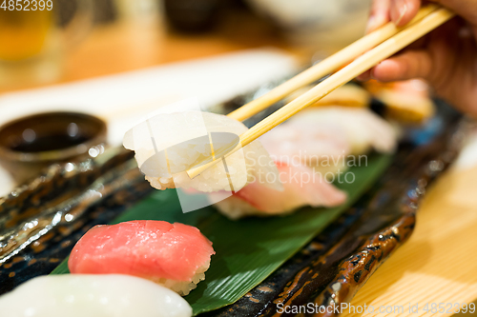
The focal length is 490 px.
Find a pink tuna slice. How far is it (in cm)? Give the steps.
Location: (142, 250)
Edge pixels: (72, 252), (213, 248)
Span in the image = sqrt((213 - 72)**2 + (252 - 248)**2) = 141 px
Actual span ~ 5.8 cm
Distance from the camera = focal length * actual span / span in the image = 490 * 5.8 / 141 = 20.2 cm
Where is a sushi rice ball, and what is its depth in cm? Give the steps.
Location: (194, 148)
Edge pixels: (123, 140), (276, 168)
Span in the image = sqrt((276 - 123)**2 + (168 - 140)**2) = 156 px
Actual span ~ 6.5 cm
Distance from the camera = focal length * actual span / span in the image = 490 * 6.5 / 156 = 20.4 cm
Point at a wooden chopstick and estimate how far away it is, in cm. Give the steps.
Location: (336, 81)
Edge pixels: (189, 174), (448, 10)
Span in the image = sqrt((448 - 189)**2 + (174 - 10)**2) = 307 px
Actual span ~ 14.3 cm
Distance from the camera = focal length * actual span / span in the image = 490 * 14.3 / 307 = 22.8 cm
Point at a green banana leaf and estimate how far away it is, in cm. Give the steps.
Location: (247, 237)
Edge pixels: (55, 271), (390, 160)
Span in the image = sqrt((390 - 55)**2 + (271 - 160)**2) = 353 px
Actual span ~ 17.6 cm
Distance from the camera = focal length * actual span / span in the image = 490 * 17.6 / 353 = 24.4 cm
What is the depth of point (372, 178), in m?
0.294
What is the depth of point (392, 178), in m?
0.301
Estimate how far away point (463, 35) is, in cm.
29.8
